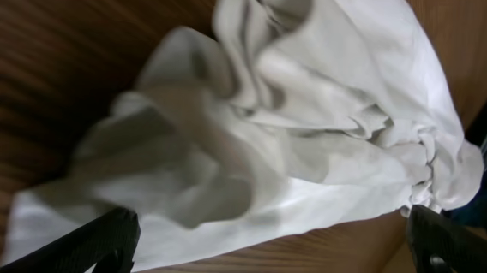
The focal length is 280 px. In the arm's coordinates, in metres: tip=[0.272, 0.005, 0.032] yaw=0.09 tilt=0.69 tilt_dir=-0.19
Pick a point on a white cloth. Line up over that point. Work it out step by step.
White cloth: at (309, 149)
Spot straight below the gripper: (254, 197)
Error right in the image ≈ 0.044 m
Error up in the image ≈ -0.012 m (measured parallel to the ground, though from here the point appears above the landing spot)
Image right, in the arm's axes = (cos(yaw), sin(yaw)) = (cos(0.09), sin(0.09)) = (0.996, 0.090)
Image up, in the arm's axes = (-sin(yaw), cos(yaw)) = (-0.090, 0.996)
Move = error right * image right + error up * image up = 0.044 * (0.996, 0.090) + (-0.012) * (-0.090, 0.996) = (0.045, -0.008) m
Goal = tip + move = (0.272, 0.005) + (0.045, -0.008) = (0.317, -0.003) m
Distance to move = sqrt(0.045^2 + (-0.008)^2) = 0.046 m
Already lined up (within 0.02 m)? 0.046 >= 0.02, so no
